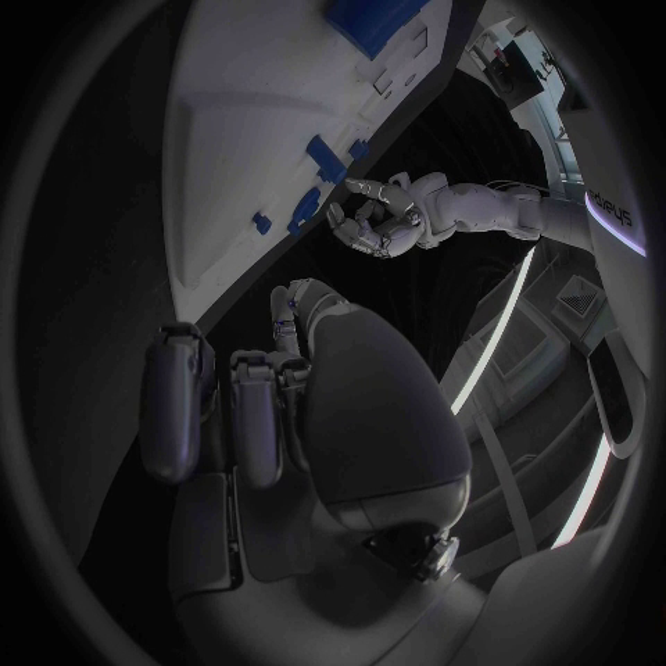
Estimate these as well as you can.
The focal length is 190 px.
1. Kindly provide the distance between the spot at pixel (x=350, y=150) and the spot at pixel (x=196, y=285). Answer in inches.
My estimate is 10.1 inches.
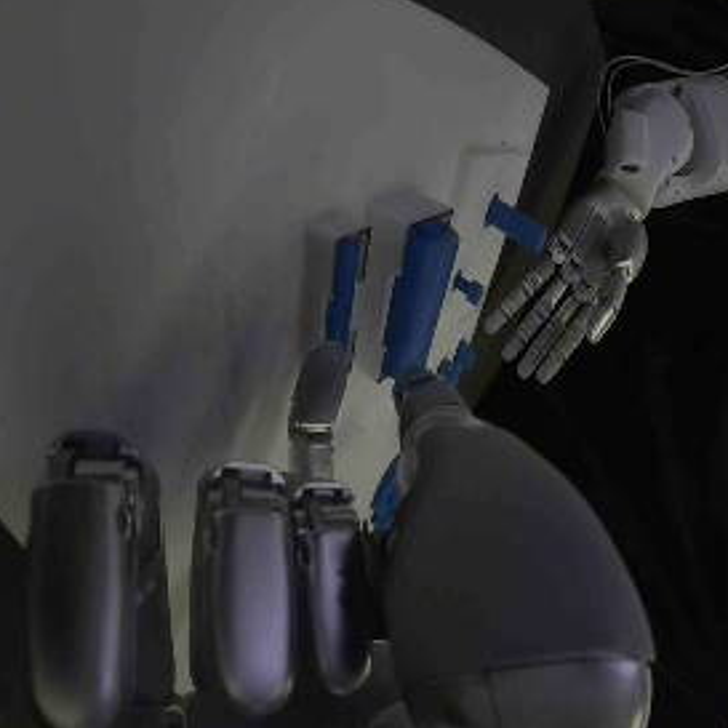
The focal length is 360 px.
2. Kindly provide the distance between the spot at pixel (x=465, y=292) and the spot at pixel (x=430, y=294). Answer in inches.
My estimate is 4.0 inches.
